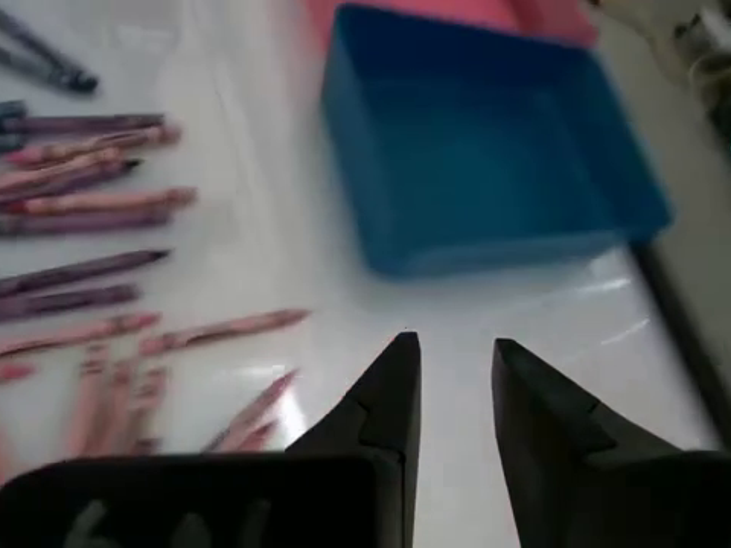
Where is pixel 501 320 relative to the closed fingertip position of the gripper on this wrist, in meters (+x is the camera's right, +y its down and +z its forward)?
(0.081, 0.015, 0.252)

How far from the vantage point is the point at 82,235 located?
285 mm

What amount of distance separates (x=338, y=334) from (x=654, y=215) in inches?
11.01

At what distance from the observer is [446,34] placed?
15.40 inches

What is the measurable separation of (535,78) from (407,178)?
0.19 m

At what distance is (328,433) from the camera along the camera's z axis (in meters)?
0.06

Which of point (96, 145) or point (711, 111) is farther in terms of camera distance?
point (711, 111)

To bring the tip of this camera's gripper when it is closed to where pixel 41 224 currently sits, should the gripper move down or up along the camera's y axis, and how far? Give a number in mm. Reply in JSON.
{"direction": "up", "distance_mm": 45}

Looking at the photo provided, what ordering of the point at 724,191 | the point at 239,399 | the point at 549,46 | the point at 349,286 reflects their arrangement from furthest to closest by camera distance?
the point at 724,191 → the point at 549,46 → the point at 349,286 → the point at 239,399

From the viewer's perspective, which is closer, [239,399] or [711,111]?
[239,399]

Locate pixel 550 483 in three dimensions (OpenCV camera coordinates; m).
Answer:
(0.028, 0.032, 0.072)

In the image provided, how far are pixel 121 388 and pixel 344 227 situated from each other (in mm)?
167

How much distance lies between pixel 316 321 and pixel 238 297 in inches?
1.90

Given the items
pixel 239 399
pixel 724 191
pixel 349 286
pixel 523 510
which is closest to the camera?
pixel 523 510

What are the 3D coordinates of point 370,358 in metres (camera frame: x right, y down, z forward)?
(0.004, 0.053, 0.312)

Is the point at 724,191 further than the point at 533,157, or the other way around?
the point at 724,191

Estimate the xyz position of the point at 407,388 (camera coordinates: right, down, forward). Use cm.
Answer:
(0.7, 1.8, 7.7)

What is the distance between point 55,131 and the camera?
30.4cm

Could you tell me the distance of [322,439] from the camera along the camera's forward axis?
63 millimetres

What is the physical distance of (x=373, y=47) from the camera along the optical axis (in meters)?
0.39

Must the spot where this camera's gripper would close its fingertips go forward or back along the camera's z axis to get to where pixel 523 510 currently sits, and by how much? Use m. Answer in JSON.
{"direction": "back", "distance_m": 0.025}

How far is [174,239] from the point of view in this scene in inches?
11.92

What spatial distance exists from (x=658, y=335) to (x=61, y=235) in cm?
44.4

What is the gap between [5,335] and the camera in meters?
0.25

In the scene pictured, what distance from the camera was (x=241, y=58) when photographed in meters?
0.38

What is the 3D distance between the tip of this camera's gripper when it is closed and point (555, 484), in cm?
4.0

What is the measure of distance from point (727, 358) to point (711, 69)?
1912 mm
